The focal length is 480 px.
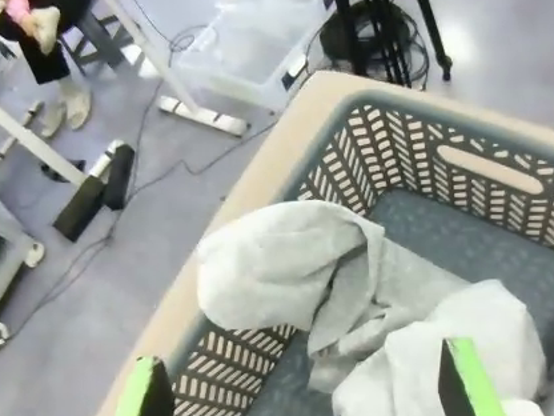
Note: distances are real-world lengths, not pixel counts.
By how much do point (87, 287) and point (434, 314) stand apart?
1713 mm

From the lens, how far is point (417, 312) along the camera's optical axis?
33.6 cm

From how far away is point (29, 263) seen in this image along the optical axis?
188.3 centimetres

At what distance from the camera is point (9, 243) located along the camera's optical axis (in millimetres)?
1804

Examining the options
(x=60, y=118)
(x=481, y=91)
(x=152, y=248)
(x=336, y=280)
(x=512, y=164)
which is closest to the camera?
(x=512, y=164)

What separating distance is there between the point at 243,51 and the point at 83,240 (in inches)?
40.81

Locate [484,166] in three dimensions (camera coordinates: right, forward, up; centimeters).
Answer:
(16.3, 35.7, 3.5)

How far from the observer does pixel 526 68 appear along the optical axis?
1.483 metres

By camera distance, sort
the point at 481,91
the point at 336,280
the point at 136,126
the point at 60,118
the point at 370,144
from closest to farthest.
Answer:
the point at 336,280 → the point at 370,144 → the point at 481,91 → the point at 136,126 → the point at 60,118

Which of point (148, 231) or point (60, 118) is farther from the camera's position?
point (60, 118)

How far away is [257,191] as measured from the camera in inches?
19.95

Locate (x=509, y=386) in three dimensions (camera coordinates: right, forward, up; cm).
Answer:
(12.4, 22.7, -9.6)

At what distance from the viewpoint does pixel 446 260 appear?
387mm

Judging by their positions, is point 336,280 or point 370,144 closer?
point 336,280

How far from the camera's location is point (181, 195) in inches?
70.54

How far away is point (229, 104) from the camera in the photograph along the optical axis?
1936 mm

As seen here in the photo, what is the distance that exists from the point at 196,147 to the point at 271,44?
1.775 feet

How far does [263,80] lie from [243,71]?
0.451ft

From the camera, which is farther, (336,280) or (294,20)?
(294,20)

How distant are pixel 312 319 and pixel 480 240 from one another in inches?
6.23

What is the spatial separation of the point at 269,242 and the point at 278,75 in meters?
1.480

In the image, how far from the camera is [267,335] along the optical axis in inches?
14.77

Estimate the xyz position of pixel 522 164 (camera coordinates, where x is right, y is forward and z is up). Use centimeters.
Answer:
(16.3, 29.4, 3.1)
